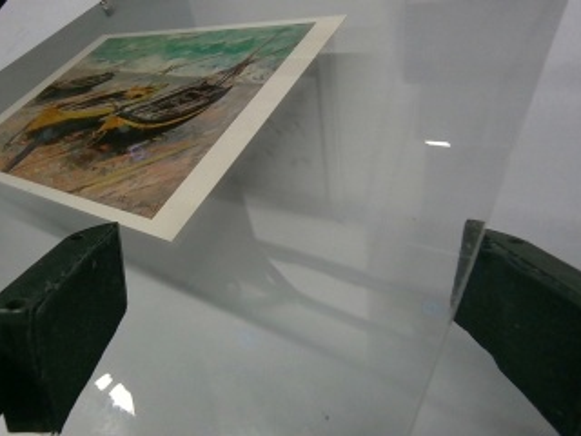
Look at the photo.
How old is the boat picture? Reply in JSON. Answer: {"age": null, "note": "can't tell from the photo"}
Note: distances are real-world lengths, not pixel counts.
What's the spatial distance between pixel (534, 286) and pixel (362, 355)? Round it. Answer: Approx. 7 centimetres
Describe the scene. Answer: A clear, glossy sheet covers much of the view, with pale grey and white surfaces around it and bright light reflections. At the upper left is a white-bordered picture of boats on a shore by green water. Dark gripper jaws show at the left and right edges.
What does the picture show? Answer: It shows a gripper's two dark jaws near a transparent sheet and a white-bordered print of beached boats.
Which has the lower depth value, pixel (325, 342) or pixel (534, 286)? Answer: Pixel (534, 286)
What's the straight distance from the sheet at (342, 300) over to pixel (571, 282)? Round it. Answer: Approx. 8 centimetres
